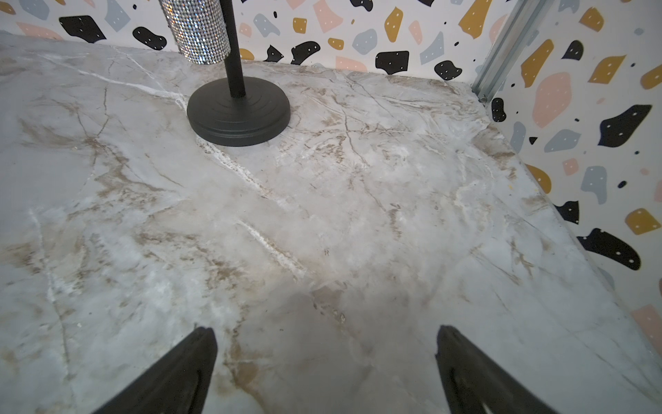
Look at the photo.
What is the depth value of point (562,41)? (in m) 0.299 metres
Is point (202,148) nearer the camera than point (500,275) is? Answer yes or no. no
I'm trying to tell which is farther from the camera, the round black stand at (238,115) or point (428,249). the round black stand at (238,115)
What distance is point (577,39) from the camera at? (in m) 0.283 metres
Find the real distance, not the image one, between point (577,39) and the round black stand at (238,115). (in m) 0.413 metres
